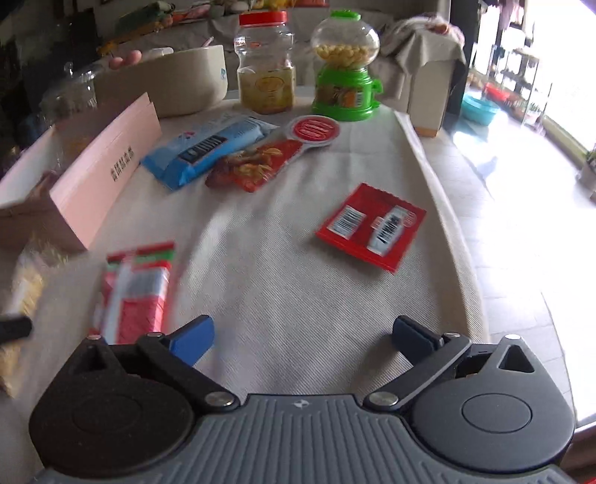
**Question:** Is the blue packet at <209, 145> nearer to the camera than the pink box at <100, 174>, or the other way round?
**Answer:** Comparing the pink box at <100, 174> with the blue packet at <209, 145>, the nearer to the camera is the pink box.

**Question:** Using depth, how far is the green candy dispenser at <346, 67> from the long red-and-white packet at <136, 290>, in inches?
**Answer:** From the green candy dispenser at <346, 67> to the long red-and-white packet at <136, 290> it is 13 inches.

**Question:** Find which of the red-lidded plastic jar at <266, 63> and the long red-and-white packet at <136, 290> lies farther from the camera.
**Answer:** Measured from the camera, the farther of the red-lidded plastic jar at <266, 63> and the long red-and-white packet at <136, 290> is the red-lidded plastic jar.

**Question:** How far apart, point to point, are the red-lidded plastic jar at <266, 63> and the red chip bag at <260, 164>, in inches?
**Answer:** Measured point to point, the red-lidded plastic jar at <266, 63> and the red chip bag at <260, 164> are 7 inches apart.

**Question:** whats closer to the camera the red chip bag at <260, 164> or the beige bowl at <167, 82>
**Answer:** Weighing the red chip bag at <260, 164> against the beige bowl at <167, 82> for camera distance, the nearer is the red chip bag.

